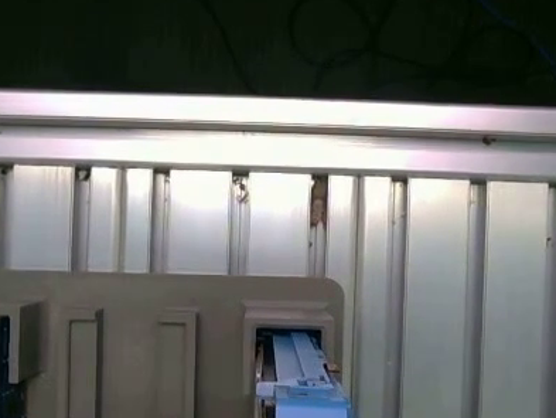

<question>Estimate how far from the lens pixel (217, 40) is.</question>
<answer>44.8 in</answer>
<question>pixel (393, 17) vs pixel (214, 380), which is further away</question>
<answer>pixel (393, 17)</answer>
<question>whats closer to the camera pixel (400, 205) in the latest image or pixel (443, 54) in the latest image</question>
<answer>pixel (400, 205) in the latest image</answer>
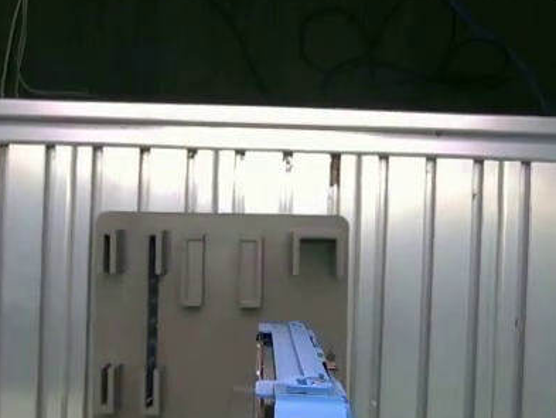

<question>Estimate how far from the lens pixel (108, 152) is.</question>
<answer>18.5 in</answer>
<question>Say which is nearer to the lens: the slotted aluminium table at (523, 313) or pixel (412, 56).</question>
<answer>the slotted aluminium table at (523, 313)</answer>
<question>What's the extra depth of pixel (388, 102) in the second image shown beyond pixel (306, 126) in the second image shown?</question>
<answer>33.5 in</answer>
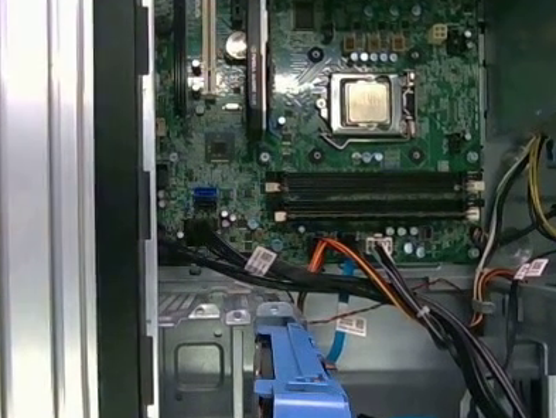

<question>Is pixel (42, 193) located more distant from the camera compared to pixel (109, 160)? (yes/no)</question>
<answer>yes</answer>
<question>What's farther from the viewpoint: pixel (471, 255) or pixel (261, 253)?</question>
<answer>pixel (471, 255)</answer>
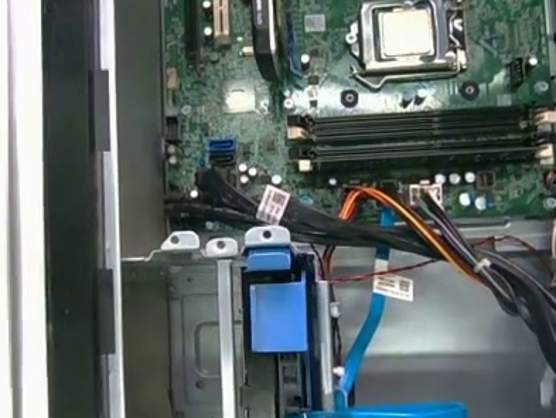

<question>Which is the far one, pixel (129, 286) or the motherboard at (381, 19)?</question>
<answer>the motherboard at (381, 19)</answer>
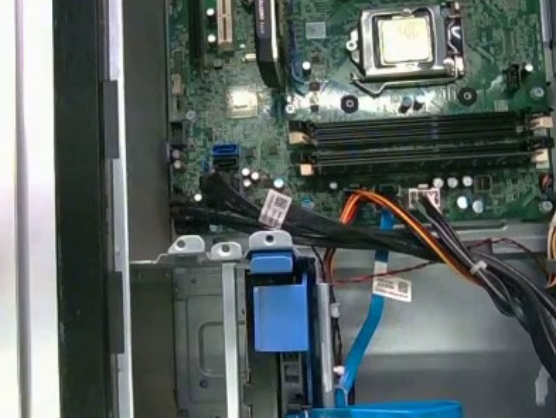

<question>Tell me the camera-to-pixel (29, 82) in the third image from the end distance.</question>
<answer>16.8 in</answer>
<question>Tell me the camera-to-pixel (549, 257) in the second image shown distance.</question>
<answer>18.6 in</answer>
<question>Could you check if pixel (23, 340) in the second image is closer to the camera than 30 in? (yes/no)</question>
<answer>yes</answer>
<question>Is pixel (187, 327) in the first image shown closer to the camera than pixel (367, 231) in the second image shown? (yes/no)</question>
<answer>yes</answer>
